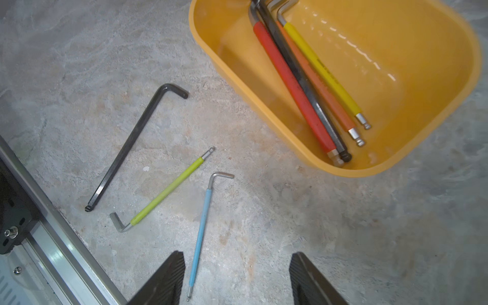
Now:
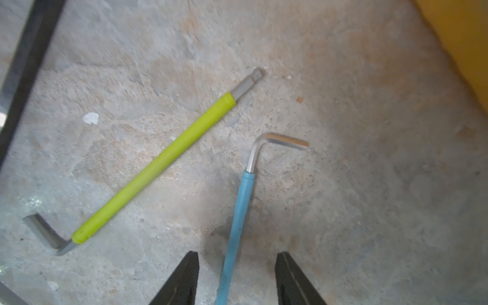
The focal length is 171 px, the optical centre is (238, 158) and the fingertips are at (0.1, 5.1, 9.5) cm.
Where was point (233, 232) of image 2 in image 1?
[202, 218]
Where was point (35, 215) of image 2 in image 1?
[114, 213]
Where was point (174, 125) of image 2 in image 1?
[179, 170]
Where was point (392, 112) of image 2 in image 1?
[268, 162]
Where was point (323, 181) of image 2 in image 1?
[242, 193]
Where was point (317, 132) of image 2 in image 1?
[238, 171]
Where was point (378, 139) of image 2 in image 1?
[264, 173]
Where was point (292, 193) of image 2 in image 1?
[229, 198]
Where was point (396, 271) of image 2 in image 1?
[284, 239]
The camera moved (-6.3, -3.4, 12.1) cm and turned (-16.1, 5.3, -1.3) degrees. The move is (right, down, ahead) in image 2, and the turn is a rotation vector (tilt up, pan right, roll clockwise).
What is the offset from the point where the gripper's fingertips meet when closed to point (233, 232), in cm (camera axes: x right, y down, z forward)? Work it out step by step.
Same point in image 1: (202, 218)
Lens distortion: small
With the camera's turn undone = (202, 218) rotated by (16.1, -5.3, 1.3) degrees = (187, 167)
Disparity in y = 167 - 232 = -65 px
Pixels from centre = 167 - 158 = 9 px
Depth = (focal length × move down - pixels from centre × move ahead) / disparity = (171 × (-3.4) - 9 × 12.1) / (-65) = (-581.4 - 108.9) / (-65) = -690.3 / (-65) = 10.6 cm
Right of the camera ≈ -0.3 cm
Down from the camera ≈ 4.3 cm
Offset = (right, down, depth) - fingertips = (-0.3, 4.3, 10.6) - (0.1, 5.1, 9.5) = (-0.4, -0.8, 1.1) cm
Would the fingertips close on that exact spot? maybe
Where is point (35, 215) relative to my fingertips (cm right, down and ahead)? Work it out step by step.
Same point in image 1: (114, 213)
Lens distortion: small
With the camera's turn undone = (114, 213) rotated by (16.1, -5.3, 1.3) degrees = (94, 162)
Disparity in x = 94 - 35 = 59 px
Pixels from centre = 94 - 238 = -144 px
Depth = (focal length × move right - pixels from centre × move ahead) / disparity = (171 × (-6.3) - (-144) × 12.1) / 59 = (-1077.3 - (-1742.4)) / 59 = 665.1 / 59 = 11.3 cm
Right of the camera ≈ -13.4 cm
Down from the camera ≈ 3.5 cm
Offset = (right, down, depth) - fingertips = (-13.4, 3.5, 11.3) - (0.1, 5.1, 9.5) = (-13.5, -1.6, 1.8) cm
Would the fingertips close on that exact spot? no
